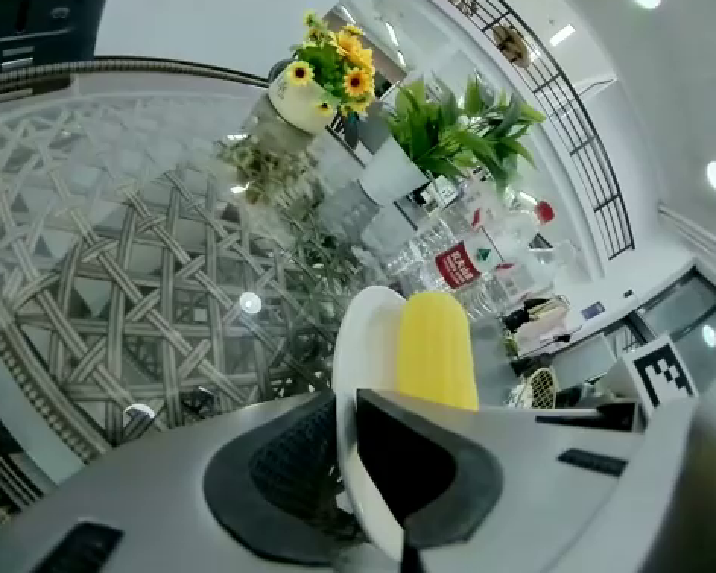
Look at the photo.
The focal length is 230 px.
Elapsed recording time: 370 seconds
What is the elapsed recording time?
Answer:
The elapsed recording time is 370 seconds.
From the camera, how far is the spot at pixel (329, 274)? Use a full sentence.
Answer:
From the viewpoint of this photo, the spot at pixel (329, 274) is 229 millimeters away.
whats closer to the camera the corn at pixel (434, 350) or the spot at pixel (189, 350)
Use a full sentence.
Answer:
When the corn at pixel (434, 350) and the spot at pixel (189, 350) are compared by distance to the camera, the closer is the spot at pixel (189, 350).
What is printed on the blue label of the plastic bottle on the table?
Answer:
The label is red, with white characters.
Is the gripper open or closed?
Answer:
The gripper is closed on the rim of a white dish.
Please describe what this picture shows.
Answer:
A gripper holds the edge of a white dish beside a yellow, corn-like object on a glass table with a woven pattern, with potted plants and plastic bottles farther back.
